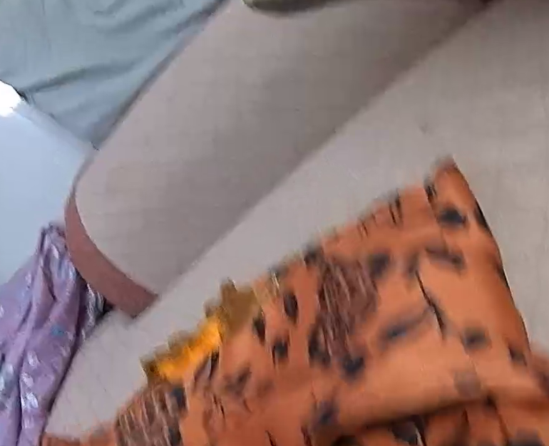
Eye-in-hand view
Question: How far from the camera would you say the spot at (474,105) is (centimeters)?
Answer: 29.9 cm.

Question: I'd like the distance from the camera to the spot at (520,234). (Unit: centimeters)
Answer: It's roughly 19.2 cm from the lens.

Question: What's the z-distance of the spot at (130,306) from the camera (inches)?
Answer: It's about 25.9 in away.

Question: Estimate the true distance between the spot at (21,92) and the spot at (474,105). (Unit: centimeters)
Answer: It's about 73.7 cm.

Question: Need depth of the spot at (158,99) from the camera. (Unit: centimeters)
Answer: I'd estimate 59.0 cm.

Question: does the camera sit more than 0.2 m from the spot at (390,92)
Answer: Yep.

